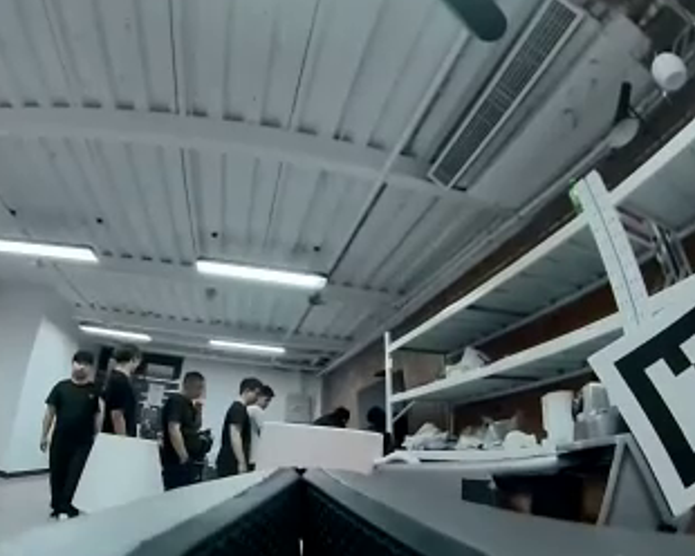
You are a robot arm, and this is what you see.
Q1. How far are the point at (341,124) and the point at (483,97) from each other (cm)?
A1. 92 cm

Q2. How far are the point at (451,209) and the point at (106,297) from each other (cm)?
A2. 514 cm

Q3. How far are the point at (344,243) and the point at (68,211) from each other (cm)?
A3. 289 cm

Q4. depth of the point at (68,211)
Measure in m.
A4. 2.76 m

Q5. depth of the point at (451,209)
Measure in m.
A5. 3.05 m

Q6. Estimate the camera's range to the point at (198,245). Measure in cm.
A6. 346 cm

